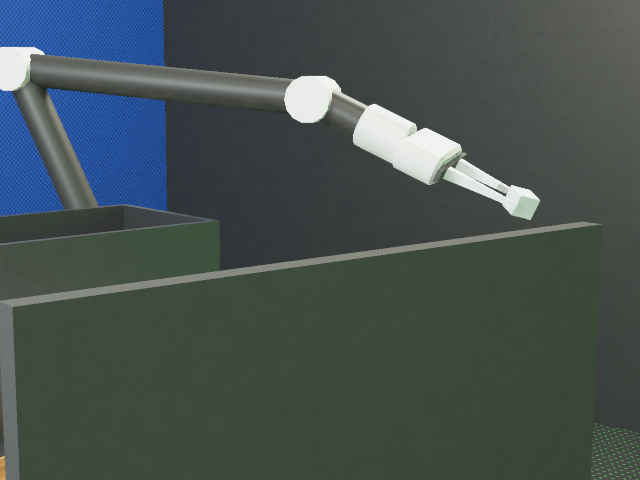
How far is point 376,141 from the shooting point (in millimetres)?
1343

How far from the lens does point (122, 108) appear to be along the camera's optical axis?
504.7 centimetres

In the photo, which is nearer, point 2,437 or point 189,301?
point 189,301

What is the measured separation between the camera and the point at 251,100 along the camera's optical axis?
54.65 inches

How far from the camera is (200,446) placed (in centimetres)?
71.1

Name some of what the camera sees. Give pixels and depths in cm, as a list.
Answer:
- cube [522, 201]: 130.8 cm

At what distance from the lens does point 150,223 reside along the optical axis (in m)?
1.369

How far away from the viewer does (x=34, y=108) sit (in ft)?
4.800

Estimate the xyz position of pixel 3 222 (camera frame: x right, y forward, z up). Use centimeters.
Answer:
(-37.0, 130.6, 2.0)

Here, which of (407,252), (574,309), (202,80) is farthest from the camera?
(202,80)

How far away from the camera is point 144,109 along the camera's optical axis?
5159 mm

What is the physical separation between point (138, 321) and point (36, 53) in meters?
0.907

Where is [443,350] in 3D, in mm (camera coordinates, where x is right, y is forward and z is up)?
(93, 841, -83)

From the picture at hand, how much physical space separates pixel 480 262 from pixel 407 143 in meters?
0.472

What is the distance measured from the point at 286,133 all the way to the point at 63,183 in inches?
134.59

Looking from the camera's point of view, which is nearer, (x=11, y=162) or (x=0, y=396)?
(x=0, y=396)

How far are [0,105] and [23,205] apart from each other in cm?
42.7

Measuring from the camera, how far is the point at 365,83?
4.582 metres
